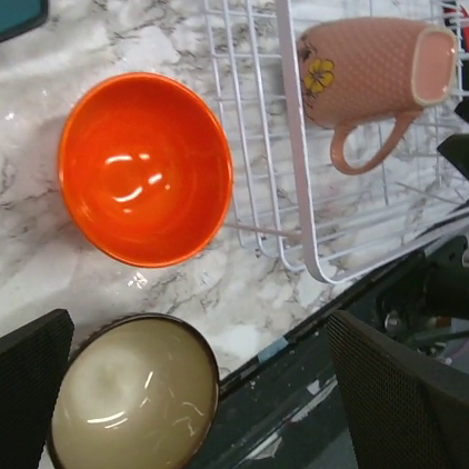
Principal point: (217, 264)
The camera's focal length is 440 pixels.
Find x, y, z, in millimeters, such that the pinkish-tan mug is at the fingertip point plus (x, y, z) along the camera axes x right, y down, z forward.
(112, -157, 157)
